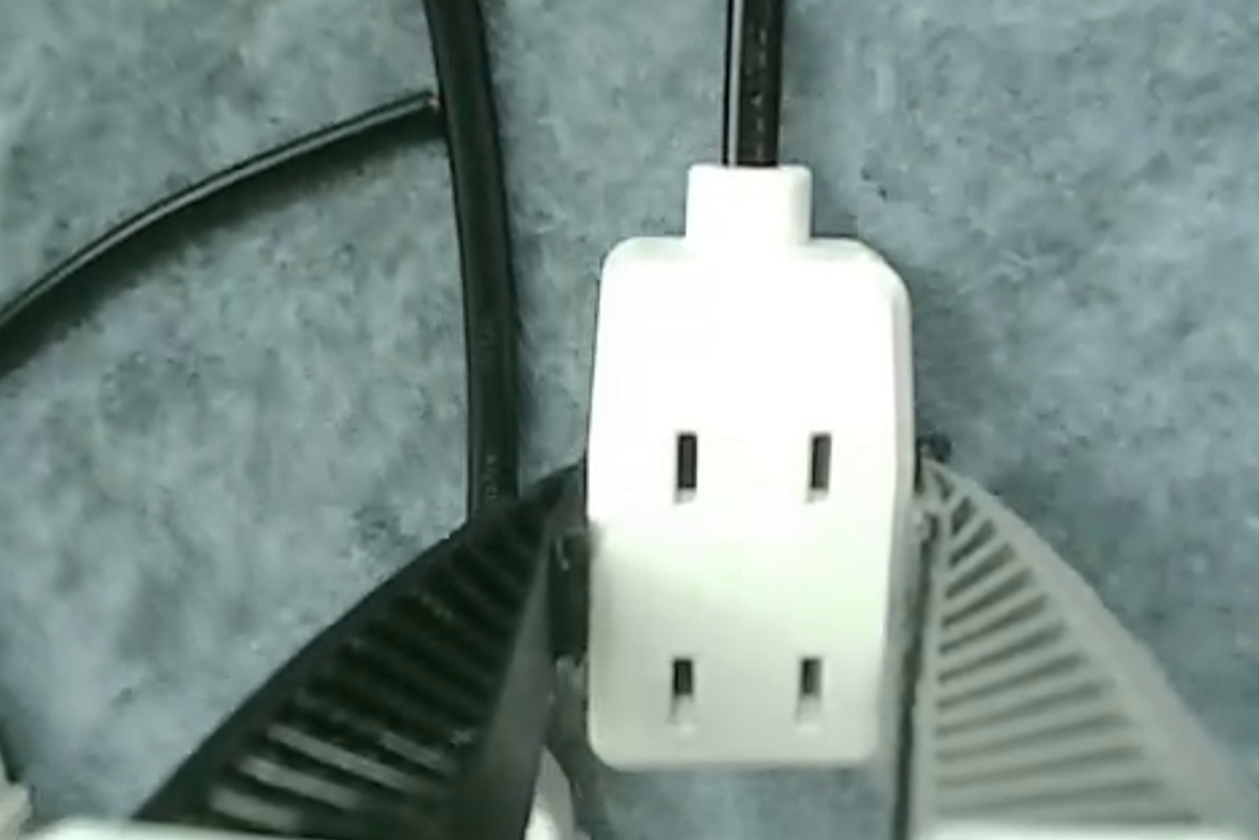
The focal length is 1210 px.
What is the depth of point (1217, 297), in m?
0.119
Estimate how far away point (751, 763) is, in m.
0.118
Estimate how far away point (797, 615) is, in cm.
11.5
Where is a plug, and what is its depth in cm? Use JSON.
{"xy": [751, 437], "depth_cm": 11.2}
